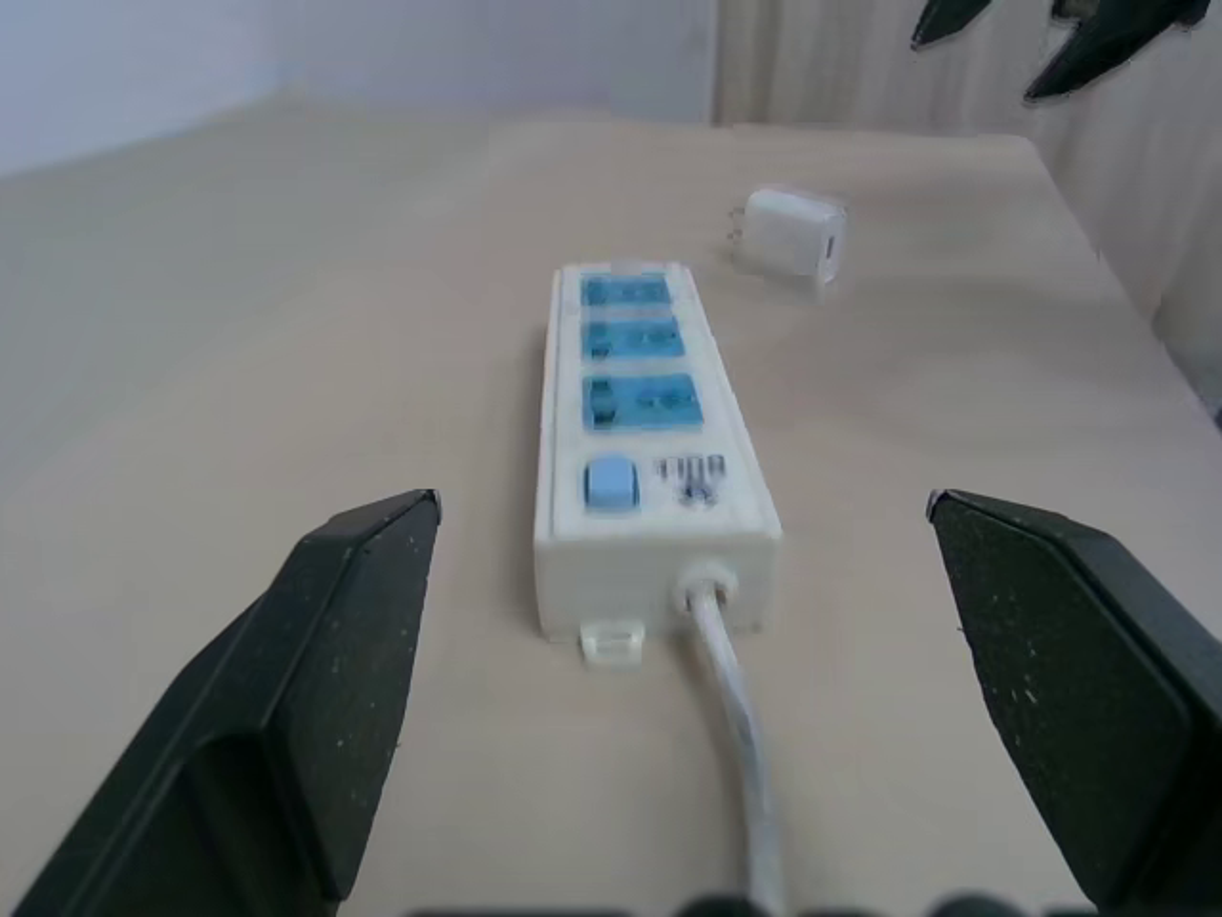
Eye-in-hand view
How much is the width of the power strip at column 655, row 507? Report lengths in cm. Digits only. 5
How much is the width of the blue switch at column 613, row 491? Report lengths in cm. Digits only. 1
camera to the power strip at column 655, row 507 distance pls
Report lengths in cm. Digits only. 17
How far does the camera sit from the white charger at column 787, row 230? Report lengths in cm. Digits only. 35
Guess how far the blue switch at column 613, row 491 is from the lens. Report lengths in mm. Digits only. 169
